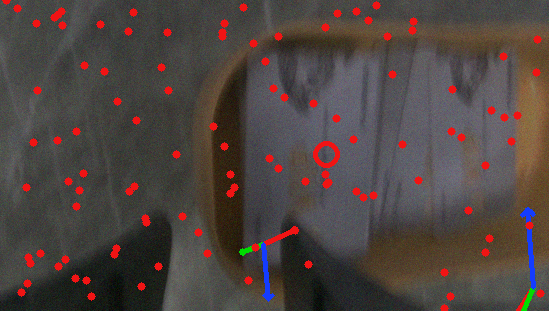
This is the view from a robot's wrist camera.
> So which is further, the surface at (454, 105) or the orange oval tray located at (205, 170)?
I'd go with the surface at (454, 105).
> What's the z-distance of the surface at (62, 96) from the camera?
Roughly 16.0 cm.
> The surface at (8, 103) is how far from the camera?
Close to 15.4 cm.
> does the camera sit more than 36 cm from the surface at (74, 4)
no
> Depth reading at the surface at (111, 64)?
I'd estimate 16.5 cm.
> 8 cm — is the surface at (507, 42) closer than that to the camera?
no
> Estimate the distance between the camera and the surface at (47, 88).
The depth is 15.8 cm.
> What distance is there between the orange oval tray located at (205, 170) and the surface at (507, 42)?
Looks like 14.5 cm.
